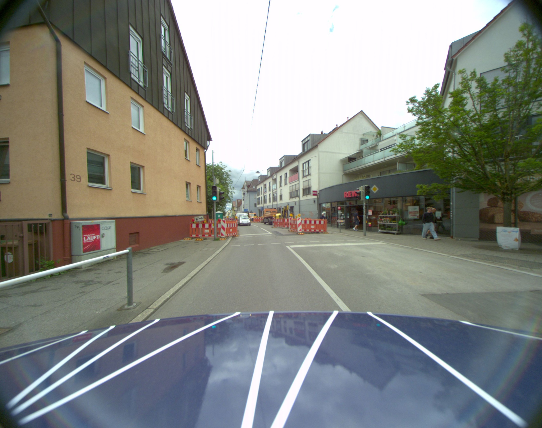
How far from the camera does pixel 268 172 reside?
48476 mm

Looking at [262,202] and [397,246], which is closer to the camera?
[397,246]

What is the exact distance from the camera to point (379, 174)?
75.6ft

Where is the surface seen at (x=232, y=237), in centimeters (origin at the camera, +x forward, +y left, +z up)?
(1410, 291, -160)

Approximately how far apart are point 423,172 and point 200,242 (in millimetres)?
15314

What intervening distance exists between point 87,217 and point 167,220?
4.09 metres

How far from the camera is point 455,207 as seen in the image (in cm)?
1110

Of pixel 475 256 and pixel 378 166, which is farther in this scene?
pixel 378 166

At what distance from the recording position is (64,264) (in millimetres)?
5382

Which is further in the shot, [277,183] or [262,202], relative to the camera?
[262,202]

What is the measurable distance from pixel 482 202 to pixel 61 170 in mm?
18401

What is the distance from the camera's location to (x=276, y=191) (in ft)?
138

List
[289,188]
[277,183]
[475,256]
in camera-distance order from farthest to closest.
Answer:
[277,183]
[289,188]
[475,256]

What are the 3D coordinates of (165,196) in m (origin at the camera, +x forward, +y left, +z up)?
(10.09, 5.66, 1.06)

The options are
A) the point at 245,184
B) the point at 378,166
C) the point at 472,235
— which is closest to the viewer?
the point at 472,235

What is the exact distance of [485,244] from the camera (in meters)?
10.5

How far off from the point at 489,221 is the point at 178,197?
57.8 ft

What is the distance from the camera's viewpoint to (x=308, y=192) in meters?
27.6

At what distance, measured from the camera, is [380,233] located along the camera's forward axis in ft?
48.3

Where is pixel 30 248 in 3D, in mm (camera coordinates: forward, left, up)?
(4992, 6351, -838)

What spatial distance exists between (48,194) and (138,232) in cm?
327

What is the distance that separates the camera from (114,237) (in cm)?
691

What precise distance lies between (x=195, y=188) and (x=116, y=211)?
672 cm
